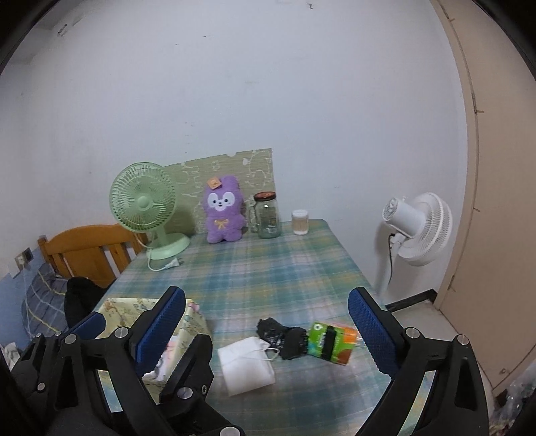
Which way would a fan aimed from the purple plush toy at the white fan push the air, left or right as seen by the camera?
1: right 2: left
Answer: 1: right
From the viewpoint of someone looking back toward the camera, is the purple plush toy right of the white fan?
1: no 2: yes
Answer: 2: yes
